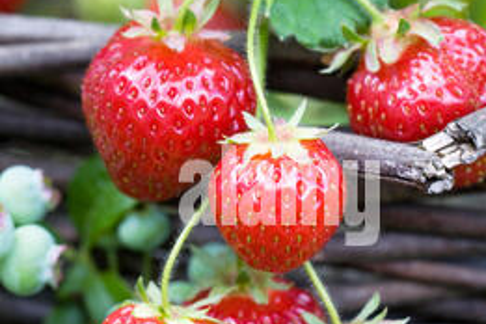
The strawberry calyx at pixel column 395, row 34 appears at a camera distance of 31.7 centimetres.
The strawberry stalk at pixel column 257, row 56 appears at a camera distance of 31.0 centimetres.
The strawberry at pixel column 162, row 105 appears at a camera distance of 30.4 centimetres.
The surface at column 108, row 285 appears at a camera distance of 36.0 centimetres.
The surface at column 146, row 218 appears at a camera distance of 35.6 centimetres.
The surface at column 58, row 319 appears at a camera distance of 37.2 centimetres.
